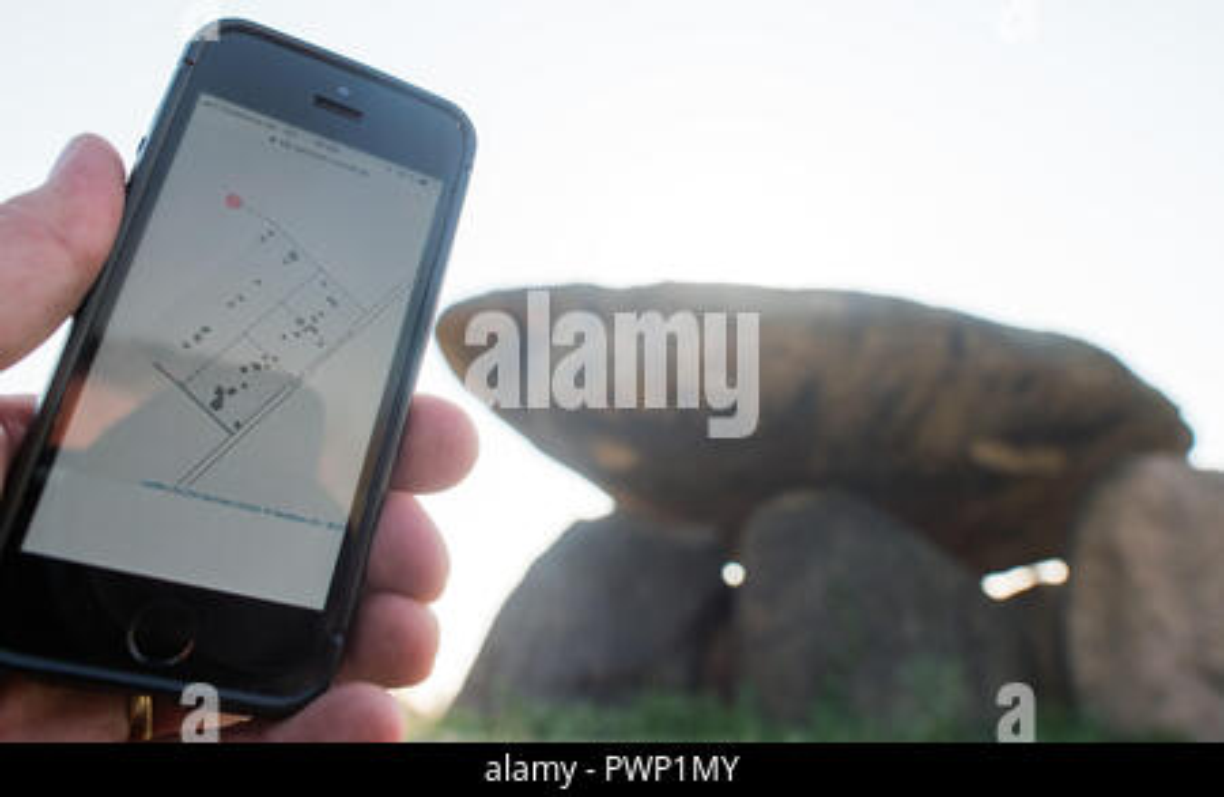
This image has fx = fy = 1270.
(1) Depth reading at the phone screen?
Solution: I'd estimate 0.239 m.
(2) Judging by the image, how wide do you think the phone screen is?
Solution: Close to 0.053 m.
